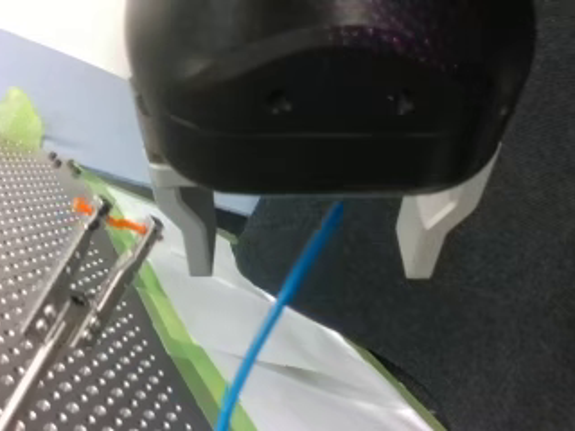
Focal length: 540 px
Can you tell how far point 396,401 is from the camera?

The depth is 73.8 cm.

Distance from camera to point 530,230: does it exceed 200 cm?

No

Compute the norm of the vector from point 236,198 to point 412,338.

roughly 45.9 cm

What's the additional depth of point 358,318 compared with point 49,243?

Close to 33.7 cm.

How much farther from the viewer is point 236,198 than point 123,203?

By about 29.9 cm.

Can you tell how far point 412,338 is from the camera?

I'd estimate 84.7 cm.

